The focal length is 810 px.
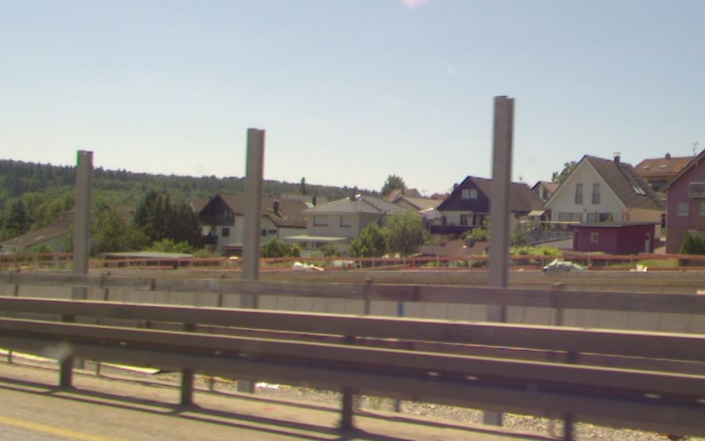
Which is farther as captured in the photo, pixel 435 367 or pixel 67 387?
pixel 67 387

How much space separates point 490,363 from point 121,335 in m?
4.10

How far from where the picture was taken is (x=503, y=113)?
449 inches

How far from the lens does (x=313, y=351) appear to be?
658 cm

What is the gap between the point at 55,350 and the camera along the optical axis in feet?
29.2

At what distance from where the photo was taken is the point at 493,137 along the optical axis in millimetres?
11325

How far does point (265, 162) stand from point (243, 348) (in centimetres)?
789

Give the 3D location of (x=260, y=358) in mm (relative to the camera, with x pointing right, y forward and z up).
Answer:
(-758, 7075, -1131)

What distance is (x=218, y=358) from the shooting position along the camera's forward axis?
289 inches

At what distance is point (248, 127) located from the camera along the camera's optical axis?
14493 mm

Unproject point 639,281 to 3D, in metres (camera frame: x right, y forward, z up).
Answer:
(11.60, 31.62, -2.35)

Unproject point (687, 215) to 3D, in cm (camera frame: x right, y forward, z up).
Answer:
(3264, 7571, 43)

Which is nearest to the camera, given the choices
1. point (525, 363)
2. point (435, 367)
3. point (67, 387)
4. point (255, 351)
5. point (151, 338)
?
point (435, 367)

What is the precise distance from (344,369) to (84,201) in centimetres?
1276

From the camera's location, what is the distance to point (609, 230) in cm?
6865

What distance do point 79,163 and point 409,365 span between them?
13.4 metres

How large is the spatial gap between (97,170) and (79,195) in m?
0.65

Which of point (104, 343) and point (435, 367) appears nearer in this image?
point (435, 367)

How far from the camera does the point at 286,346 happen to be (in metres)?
6.80

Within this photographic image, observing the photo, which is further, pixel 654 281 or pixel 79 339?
pixel 654 281

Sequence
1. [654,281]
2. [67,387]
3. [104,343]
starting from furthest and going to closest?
[654,281]
[67,387]
[104,343]

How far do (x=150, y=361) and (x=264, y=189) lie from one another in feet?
23.3

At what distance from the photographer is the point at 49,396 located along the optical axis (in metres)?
8.53
